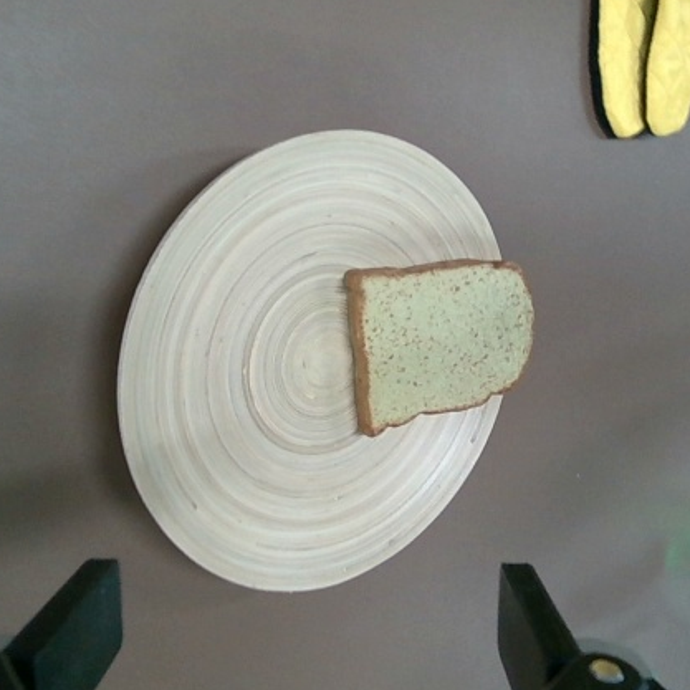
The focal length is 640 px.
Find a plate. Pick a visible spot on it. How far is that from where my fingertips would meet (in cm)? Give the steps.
Where the fingertips would meet: pixel (312, 575), depth ≈ 16.4 cm
Plate: pixel (234, 378), depth ≈ 38.7 cm
Forward = object depth − fingertip depth = 38.7 − 16.4 = 22.3 cm
Right of the fingertips ≈ -6.1 cm
Down from the fingertips ≈ -3.5 cm
Total distance = √(forward² + right² + down²) = √(22.3² + (-6.1)² + (-3.5)²) = 23.4 cm
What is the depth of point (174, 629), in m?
0.406
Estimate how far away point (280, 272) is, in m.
0.392
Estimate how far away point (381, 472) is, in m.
0.466
